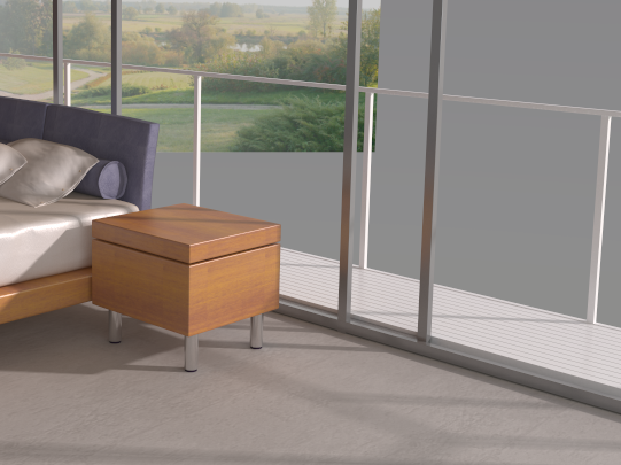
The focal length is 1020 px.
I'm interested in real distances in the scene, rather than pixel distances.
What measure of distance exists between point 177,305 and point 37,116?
182 centimetres

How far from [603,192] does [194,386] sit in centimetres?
207

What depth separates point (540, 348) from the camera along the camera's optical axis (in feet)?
14.9

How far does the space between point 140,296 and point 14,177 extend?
1060 millimetres

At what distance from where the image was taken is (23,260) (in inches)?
171

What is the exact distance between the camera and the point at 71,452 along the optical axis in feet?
11.6

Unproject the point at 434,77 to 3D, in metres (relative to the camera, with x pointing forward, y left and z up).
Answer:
(4.36, -0.53, 0.67)

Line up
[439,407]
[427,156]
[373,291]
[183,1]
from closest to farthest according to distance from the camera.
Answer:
[439,407], [427,156], [373,291], [183,1]

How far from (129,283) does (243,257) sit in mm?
507

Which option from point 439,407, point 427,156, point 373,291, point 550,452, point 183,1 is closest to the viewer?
point 550,452

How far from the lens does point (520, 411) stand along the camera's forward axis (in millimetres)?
4035

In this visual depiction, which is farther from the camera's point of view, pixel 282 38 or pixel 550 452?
pixel 282 38

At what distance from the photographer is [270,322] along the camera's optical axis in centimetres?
499

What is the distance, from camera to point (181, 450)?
358cm

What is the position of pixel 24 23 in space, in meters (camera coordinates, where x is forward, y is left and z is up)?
(23.81, 6.84, 4.99)

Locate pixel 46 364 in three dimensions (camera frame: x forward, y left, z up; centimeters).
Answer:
(433, 112, -56)

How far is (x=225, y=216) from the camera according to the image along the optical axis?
464 centimetres

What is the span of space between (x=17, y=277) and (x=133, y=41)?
2083 centimetres

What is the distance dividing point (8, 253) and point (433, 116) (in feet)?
6.25

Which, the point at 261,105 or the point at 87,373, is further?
the point at 261,105

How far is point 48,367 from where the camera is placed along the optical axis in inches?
169

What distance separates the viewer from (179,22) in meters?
24.5
